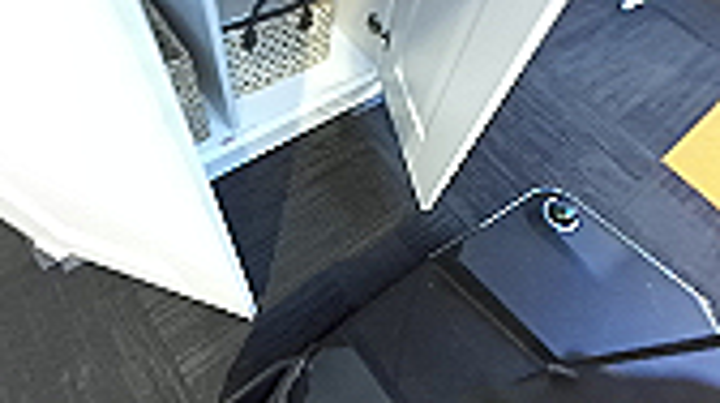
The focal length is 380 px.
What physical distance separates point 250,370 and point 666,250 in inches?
39.16

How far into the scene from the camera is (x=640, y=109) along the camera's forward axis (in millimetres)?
1139

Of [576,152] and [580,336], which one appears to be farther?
[576,152]

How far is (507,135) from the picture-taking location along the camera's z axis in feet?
3.362

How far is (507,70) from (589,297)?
1.057ft

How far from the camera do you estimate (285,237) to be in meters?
0.802

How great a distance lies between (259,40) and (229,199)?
0.332 metres

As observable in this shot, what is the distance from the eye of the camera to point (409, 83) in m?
0.797

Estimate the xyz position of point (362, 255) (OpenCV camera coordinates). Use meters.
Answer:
(0.015, 0.090, 0.811)

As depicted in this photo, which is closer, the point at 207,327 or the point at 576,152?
the point at 207,327

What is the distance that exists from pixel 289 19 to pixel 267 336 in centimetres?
62.9

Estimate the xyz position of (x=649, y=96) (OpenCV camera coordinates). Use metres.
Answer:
(0.904, -0.356, 1.170)

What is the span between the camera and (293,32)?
0.815m

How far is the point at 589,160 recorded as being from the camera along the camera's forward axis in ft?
3.351

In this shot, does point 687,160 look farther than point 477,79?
Yes

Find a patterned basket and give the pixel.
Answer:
(272, 49)

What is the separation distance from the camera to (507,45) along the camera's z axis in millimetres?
480

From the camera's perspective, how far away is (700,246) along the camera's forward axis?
3.113 ft
